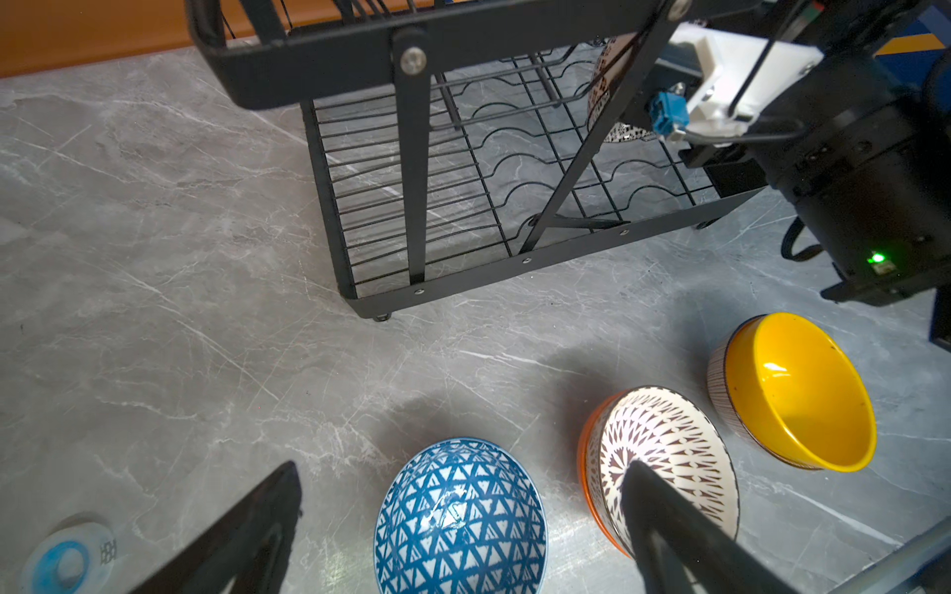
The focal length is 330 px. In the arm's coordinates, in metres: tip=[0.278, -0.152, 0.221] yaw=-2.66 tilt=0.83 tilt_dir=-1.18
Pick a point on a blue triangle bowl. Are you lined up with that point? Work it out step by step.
Blue triangle bowl: pixel (461, 519)
Spot straight below the gripper: (445, 445)
Offset right in the picture ≈ 0.016 m
Offset up in the picture ≈ -0.053 m
Picture right, in the arm's axes = (cos(yaw), sin(yaw)) = (cos(-2.66), sin(-2.66)) = (-0.886, -0.463)
Picture up, in the arm's axes = (-sin(yaw), cos(yaw)) = (0.463, -0.886)
Move = offset right × picture right + offset up × picture up = 0.016 × (-0.886, -0.463) + (-0.053) × (0.463, -0.886) = (-0.039, 0.040) m
New position = tip + move = (0.278, -0.152) + (-0.039, 0.040) = (0.239, -0.112) m
Length of the move = √((-0.039)² + 0.040²) = 0.056 m
Lined up (within 0.02 m)? 0.056 ≥ 0.02, so no
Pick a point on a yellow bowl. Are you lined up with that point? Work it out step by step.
Yellow bowl: pixel (802, 391)
Spot straight below the gripper: (445, 445)
Offset right in the picture ≈ 0.310 m
Offset up in the picture ≈ 0.038 m
Picture right, in the arm's axes = (cos(yaw), sin(yaw)) = (cos(-2.66), sin(-2.66)) = (-0.886, -0.463)
Picture up, in the arm's axes = (-sin(yaw), cos(yaw)) = (0.463, -0.886)
Move = offset right × picture right + offset up × picture up = 0.310 × (-0.886, -0.463) + 0.038 × (0.463, -0.886) = (-0.257, -0.177) m
New position = tip + move = (0.278, -0.152) + (-0.257, -0.177) = (0.021, -0.329) m
Length of the move = √((-0.257)² + (-0.177)²) = 0.312 m
Lined up (within 0.02 m)? 0.312 ≥ 0.02, so no
